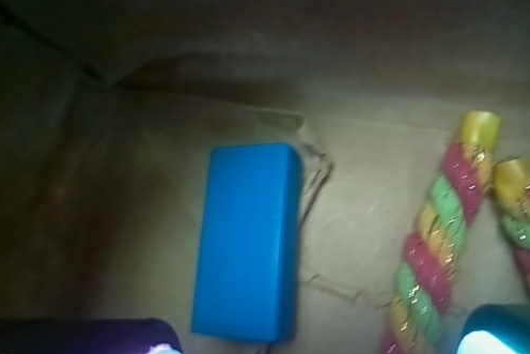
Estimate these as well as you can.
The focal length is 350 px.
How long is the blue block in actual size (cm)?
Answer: 6.1 cm
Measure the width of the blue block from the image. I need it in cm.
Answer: 3.1 cm
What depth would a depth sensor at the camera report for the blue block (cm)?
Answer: 10.6 cm
